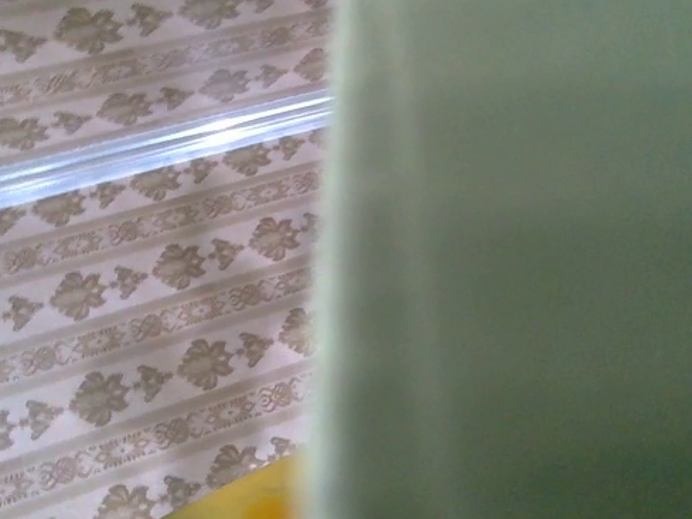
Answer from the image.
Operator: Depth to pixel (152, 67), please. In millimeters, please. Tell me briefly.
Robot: The camera sees pixel (152, 67) at a depth of 686 mm.
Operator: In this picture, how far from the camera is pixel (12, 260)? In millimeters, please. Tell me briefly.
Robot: Along the camera's viewing axis, pixel (12, 260) is 750 mm out.
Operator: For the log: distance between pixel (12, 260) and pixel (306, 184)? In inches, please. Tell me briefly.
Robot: The Euclidean distance from pixel (12, 260) to pixel (306, 184) measures 16.3 in.
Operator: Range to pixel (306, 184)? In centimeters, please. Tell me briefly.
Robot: The camera is separated from pixel (306, 184) by 82.7 cm.
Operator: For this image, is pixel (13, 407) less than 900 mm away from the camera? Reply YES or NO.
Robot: YES
